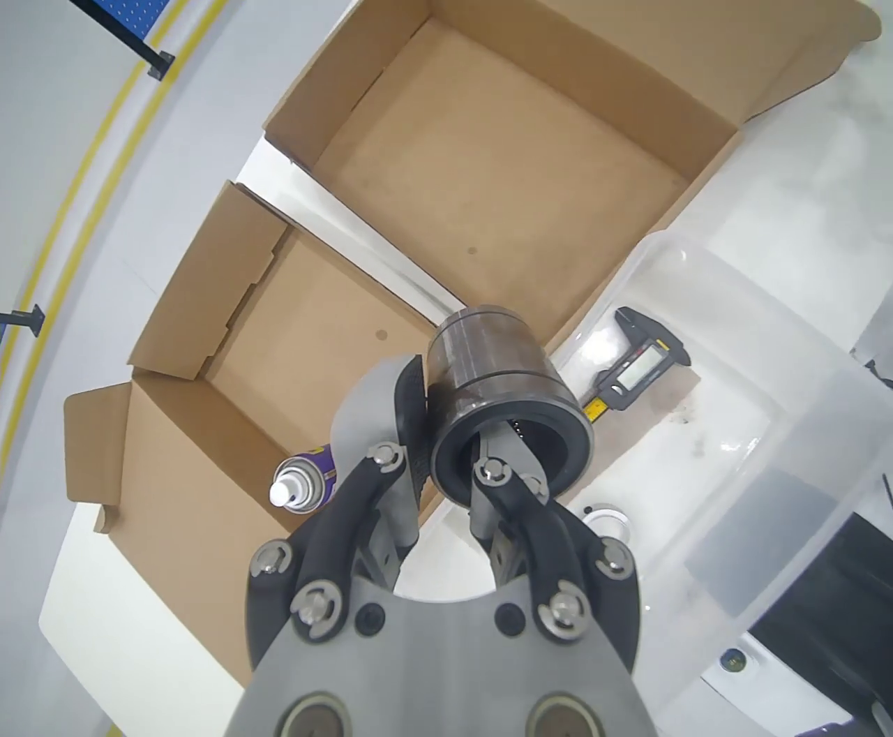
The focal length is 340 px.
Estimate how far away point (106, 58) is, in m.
1.273
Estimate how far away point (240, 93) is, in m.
1.289
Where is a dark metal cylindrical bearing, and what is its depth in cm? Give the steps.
Position in the image: (499, 377)
Edges: (427, 412), (573, 394)
Span in pixels = √((573 − 427)² + (412 − 394)²) = 147 px
Physical span ≈ 4.9 cm
Distance from the camera = focal length × physical span ÷ span in pixels = 340 × 4.9 ÷ 147 = 11.3 cm
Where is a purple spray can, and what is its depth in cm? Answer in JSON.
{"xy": [304, 481], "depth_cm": 24.0}
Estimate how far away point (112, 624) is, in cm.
42.7
